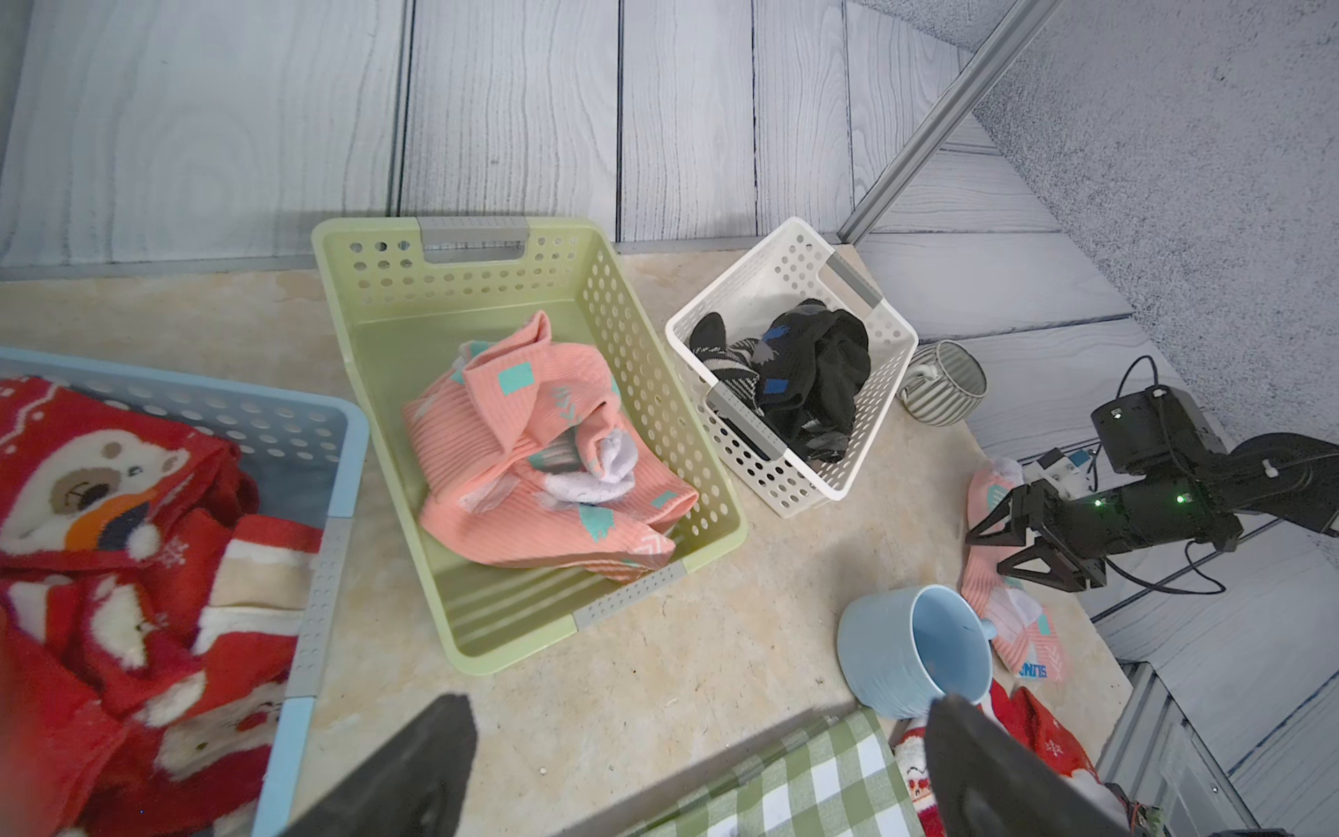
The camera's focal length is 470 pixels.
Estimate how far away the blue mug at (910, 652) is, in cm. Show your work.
Real size: about 13.0 cm
Edge pixels: (840, 665), (993, 637)
Size in pixels = sqrt((993 - 840)^2 + (665 - 637)^2) = 156 px
Distance = focal length * real size / size in pixels = 470 * 13.0 / 156 = 39.2 cm
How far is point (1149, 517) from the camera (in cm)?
39.5
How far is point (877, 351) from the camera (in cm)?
58.9
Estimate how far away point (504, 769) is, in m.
0.290
